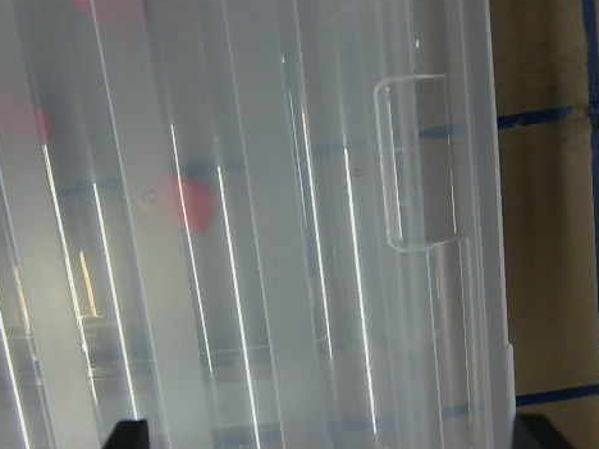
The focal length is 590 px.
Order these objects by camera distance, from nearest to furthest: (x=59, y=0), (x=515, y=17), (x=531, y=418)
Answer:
(x=531, y=418) → (x=59, y=0) → (x=515, y=17)

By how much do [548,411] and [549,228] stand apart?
0.164 metres

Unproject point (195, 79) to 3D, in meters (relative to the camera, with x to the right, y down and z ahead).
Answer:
(-0.065, -0.091, 0.368)

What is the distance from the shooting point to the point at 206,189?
0.379m

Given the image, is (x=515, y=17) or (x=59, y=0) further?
(x=515, y=17)

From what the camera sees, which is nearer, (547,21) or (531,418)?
(531,418)

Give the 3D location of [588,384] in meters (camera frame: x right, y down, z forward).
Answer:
(0.249, 0.138, 0.519)

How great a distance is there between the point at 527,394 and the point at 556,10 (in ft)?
1.046

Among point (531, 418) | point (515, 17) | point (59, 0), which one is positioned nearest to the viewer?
point (531, 418)

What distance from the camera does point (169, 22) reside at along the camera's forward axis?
1.183 ft

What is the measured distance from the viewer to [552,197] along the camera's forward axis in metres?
0.484

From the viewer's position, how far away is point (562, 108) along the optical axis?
0.470 metres

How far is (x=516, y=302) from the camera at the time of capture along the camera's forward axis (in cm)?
50.2

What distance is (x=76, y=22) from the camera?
0.358 meters

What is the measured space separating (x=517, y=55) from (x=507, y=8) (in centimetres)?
3.7

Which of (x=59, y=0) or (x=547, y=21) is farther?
(x=547, y=21)

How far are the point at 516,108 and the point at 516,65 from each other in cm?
3.3

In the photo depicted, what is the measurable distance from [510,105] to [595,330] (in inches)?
8.15

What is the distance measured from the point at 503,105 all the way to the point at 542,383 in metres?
0.241

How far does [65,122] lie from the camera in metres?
0.368

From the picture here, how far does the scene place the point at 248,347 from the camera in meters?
0.389

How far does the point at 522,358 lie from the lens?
51.3 cm

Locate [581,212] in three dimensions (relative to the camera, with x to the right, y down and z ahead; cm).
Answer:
(23.0, -0.9, 48.7)
